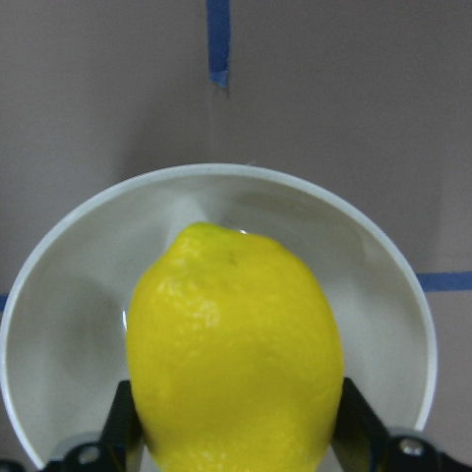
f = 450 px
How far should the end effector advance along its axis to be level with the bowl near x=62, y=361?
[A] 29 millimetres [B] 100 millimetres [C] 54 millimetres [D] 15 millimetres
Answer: [A]
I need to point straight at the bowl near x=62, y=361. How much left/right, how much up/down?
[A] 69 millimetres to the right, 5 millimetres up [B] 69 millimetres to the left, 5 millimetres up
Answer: [B]
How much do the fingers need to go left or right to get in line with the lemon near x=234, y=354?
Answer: 3 millimetres to the left.
